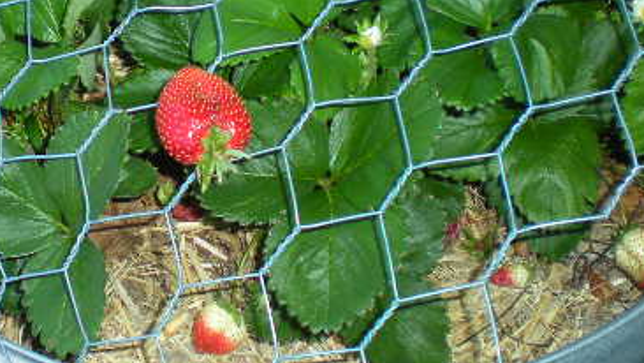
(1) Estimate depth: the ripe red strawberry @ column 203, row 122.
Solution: About 649 millimeters.
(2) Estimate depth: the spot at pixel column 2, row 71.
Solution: About 701 millimeters.
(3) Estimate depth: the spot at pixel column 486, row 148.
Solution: About 691 millimeters.
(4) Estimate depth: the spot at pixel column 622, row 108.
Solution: About 681 millimeters.
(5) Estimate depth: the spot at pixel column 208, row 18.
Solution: About 700 millimeters.
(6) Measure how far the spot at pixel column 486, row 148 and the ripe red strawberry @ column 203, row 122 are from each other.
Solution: About 125 millimeters.
